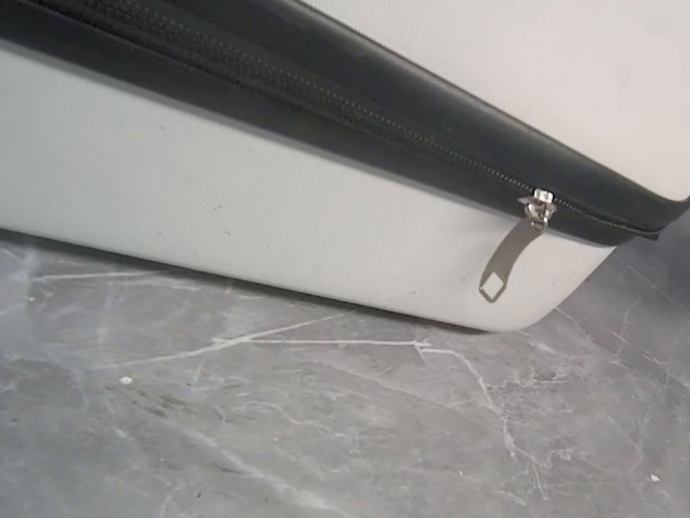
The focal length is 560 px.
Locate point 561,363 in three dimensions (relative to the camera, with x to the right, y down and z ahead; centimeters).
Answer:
(12.5, 5.6, 30.4)

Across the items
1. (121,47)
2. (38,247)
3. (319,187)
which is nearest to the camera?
(121,47)

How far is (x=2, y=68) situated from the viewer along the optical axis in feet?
0.575

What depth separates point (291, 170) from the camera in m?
0.201

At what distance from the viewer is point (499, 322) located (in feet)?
0.897

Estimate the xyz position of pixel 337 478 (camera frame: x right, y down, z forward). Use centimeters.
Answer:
(-0.2, 7.8, 21.0)

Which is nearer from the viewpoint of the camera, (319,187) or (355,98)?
(355,98)

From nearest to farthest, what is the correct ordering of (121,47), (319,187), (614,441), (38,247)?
1. (121,47)
2. (319,187)
3. (38,247)
4. (614,441)

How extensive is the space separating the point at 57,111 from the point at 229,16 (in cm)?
6.0

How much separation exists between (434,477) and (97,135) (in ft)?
0.523

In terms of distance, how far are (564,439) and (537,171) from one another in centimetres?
14.3

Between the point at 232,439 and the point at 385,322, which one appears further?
the point at 385,322

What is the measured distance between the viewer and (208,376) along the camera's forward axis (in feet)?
0.732

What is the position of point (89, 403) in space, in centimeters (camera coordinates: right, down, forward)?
(-8.0, 4.6, 20.4)

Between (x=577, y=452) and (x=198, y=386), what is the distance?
0.180 meters

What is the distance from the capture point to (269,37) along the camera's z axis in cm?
16.1

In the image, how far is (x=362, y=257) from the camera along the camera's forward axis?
9.25 inches

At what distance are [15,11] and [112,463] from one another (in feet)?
0.381

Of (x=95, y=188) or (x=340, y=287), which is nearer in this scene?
(x=95, y=188)

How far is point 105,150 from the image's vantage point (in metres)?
0.197

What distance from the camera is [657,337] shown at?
36.3cm

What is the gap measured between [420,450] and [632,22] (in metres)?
0.166

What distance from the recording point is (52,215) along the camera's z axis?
217 mm
